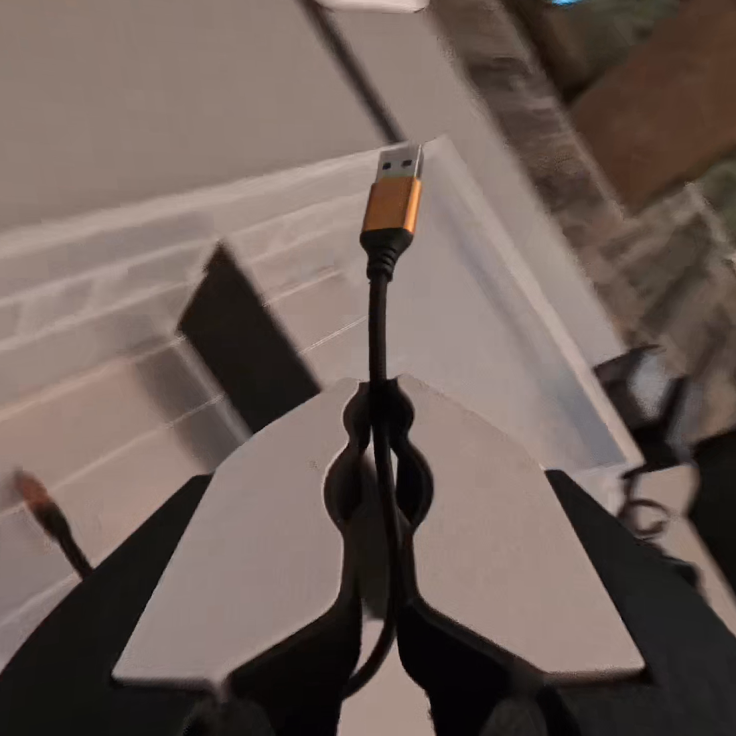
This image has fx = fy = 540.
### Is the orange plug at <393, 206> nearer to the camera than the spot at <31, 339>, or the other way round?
The orange plug at <393, 206>.

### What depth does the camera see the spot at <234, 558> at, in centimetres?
7.7 cm.

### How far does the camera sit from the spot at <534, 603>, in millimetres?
69 mm.

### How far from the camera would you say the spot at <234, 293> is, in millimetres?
230 mm.

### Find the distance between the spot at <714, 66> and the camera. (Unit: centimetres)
221.6 cm.

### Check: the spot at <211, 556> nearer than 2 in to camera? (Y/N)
N.

